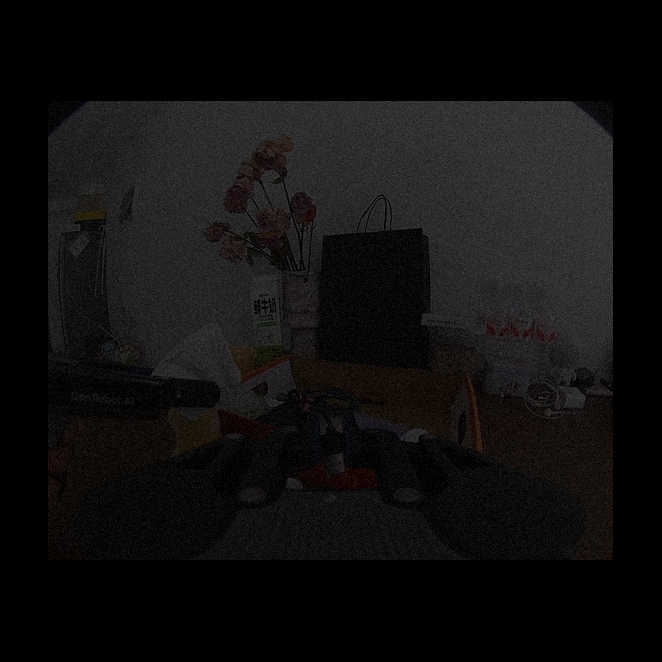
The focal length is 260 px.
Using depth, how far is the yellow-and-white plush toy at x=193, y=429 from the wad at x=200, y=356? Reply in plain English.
It comes to 111 millimeters.
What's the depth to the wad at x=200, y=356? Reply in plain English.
Estimated at 172 millimeters.
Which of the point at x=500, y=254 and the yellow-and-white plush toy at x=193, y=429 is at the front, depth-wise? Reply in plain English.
the yellow-and-white plush toy at x=193, y=429
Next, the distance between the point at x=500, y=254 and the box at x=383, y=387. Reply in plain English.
Just about 430 millimeters.
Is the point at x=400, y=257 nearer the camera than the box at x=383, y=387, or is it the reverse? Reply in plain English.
The box at x=383, y=387 is nearer.
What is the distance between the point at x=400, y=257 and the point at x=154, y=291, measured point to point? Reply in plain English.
About 1412 millimeters, straight-line.
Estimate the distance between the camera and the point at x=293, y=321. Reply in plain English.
The depth is 669 millimeters.
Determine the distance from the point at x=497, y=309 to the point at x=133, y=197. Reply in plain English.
Best guess: 2221 millimeters.
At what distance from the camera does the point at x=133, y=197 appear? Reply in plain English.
1231 millimeters from the camera.
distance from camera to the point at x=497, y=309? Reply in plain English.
Its depth is about 508 millimeters.
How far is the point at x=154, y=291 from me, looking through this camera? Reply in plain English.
That's 1255 millimeters.
